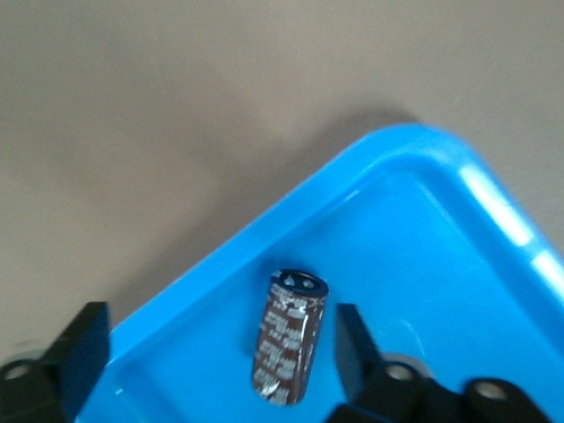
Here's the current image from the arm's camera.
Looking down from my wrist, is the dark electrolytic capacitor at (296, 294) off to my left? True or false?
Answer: False
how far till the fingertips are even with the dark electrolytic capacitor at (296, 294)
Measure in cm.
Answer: Roughly 3.8 centimetres
